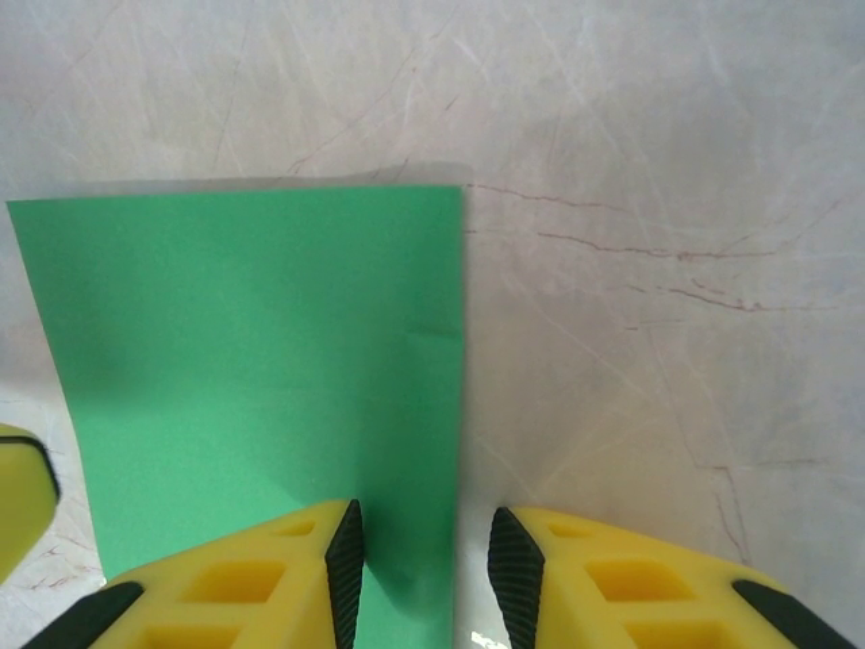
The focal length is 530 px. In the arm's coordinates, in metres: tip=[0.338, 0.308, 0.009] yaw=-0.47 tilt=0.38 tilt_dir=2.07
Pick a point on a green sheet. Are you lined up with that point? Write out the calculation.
Green sheet: at (257, 345)
Where the gripper would land: (436, 523)
Offset right in the picture ≈ -0.033 m
Offset up in the picture ≈ 0.030 m
Picture right, in the arm's axes = (cos(yaw), sin(yaw)) = (cos(-0.47), sin(-0.47)) = (0.892, -0.453)
Picture up, in the arm's axes = (-sin(yaw), cos(yaw)) = (0.453, 0.892)
Move = offset right * picture right + offset up * picture up = -0.033 * (0.892, -0.453) + 0.030 * (0.453, 0.892) = (-0.016, 0.042) m
Goal = tip + move = (0.338, 0.308) + (-0.016, 0.042) = (0.322, 0.350) m
Length of the move = sqrt((-0.016)^2 + 0.042^2) = 0.045 m
Lined up (within 0.02 m)? 0.045 >= 0.02, so no
